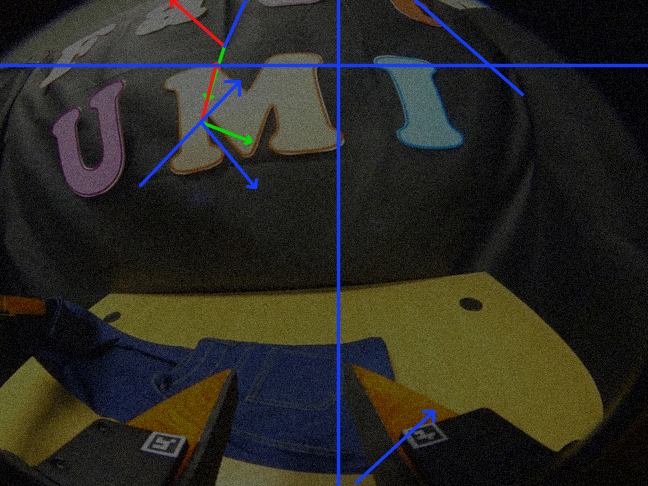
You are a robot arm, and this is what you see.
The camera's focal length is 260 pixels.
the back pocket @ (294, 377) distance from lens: 30 centimeters.
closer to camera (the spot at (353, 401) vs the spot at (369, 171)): The spot at (353, 401).
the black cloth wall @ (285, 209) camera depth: 55 centimeters.
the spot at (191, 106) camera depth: 44 centimeters.
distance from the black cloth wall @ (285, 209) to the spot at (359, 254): 21 centimeters.
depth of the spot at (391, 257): 61 centimeters.
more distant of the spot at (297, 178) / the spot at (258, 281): The spot at (258, 281).
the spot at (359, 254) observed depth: 60 centimeters.
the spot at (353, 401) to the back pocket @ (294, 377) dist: 22 centimeters.
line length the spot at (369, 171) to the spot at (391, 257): 24 centimeters.
